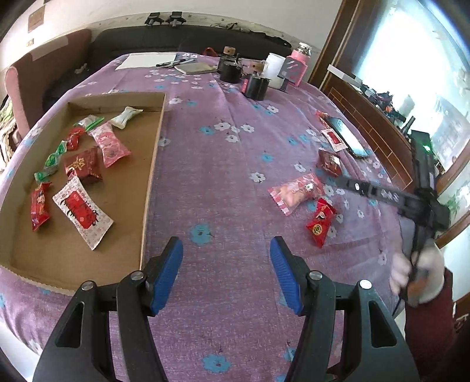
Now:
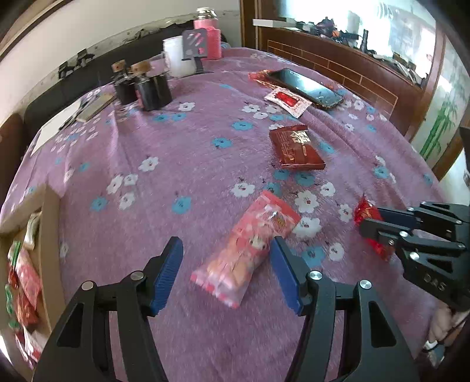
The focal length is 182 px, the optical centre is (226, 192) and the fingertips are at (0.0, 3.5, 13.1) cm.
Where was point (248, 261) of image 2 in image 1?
[302, 193]
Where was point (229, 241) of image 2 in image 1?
[294, 182]
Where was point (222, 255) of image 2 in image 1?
[290, 185]
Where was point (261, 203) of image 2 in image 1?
[309, 176]
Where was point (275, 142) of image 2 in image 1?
[321, 156]
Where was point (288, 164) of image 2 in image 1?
[325, 168]
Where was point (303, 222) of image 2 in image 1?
[325, 197]
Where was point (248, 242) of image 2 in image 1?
[303, 185]
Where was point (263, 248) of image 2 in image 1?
[309, 192]
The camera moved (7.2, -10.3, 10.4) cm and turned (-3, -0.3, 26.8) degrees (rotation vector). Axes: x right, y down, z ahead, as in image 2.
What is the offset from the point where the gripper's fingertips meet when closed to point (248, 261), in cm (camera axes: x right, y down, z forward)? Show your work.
Match in image 1: (302, 193)
Lens distortion: small
With the camera's turn undone = (302, 193) rotated by (3, 0.3, -26.8) degrees = (294, 149)
Disparity in y = 149 − 261 = -112 px
Pixels from centre = 149 − 192 = -43 px
Depth = (focal length × move down − pixels from centre × move ahead) / disparity = (182 × (-10.3) − (-43) × 10.4) / (-112) = (-1874.6 − (-447.2)) / (-112) = -1427.4 / (-112) = 12.7 cm
Right of the camera ≈ 1.7 cm
Down from the camera ≈ 5.1 cm
Offset = (right, down, depth) − fingertips = (1.7, 5.1, 12.7) − (0.0, 3.5, 13.1) = (1.7, 1.6, -0.4) cm
Between the fingers? maybe
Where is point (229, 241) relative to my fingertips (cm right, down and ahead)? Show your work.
Match in image 1: (294, 182)
Lens distortion: small
With the camera's turn undone = (294, 182) rotated by (3, 0.3, -26.8) degrees = (281, 143)
Disparity in y = 143 − 241 = -98 px
Pixels from centre = 143 − 192 = -49 px
Depth = (focal length × move down − pixels from centre × move ahead) / disparity = (182 × (-10.3) − (-49) × 10.4) / (-98) = (-1874.6 − (-509.6)) / (-98) = -1365 / (-98) = 13.9 cm
Right of the camera ≈ 0.3 cm
Down from the camera ≈ 3.9 cm
Offset = (right, down, depth) − fingertips = (0.3, 3.9, 13.9) − (0.0, 3.5, 13.1) = (0.3, 0.4, 0.8) cm
Between the fingers? maybe
